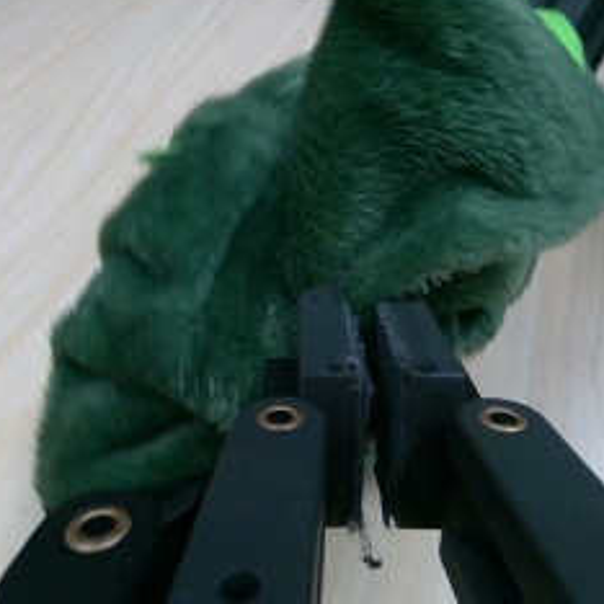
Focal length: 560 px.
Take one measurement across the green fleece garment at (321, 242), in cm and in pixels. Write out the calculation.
Actual span ≈ 14.3 cm
Endpoints: (38, 480), (560, 42)
Span in the image = √((560 - 38)² + (480 - 42)²) = 681 px
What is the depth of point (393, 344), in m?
0.084
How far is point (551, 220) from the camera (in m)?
0.092
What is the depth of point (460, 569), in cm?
7.2
